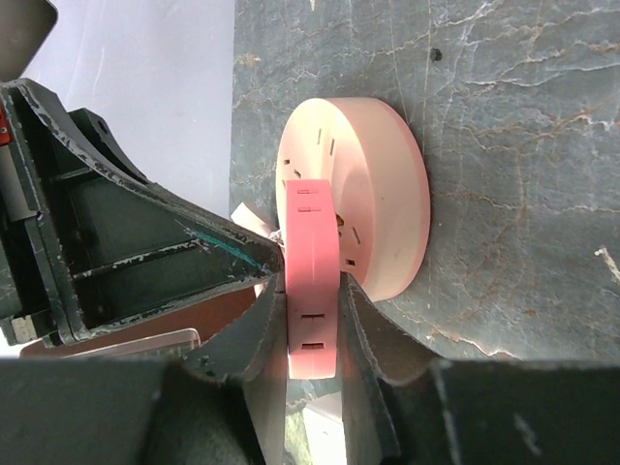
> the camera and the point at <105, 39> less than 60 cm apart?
Yes.
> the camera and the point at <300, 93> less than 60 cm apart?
Yes.
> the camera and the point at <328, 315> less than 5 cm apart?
No.
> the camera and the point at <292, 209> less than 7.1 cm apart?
No.
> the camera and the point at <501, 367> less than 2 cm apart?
No.
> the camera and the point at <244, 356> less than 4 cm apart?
No.
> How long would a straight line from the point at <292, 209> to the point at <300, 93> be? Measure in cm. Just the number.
15.3
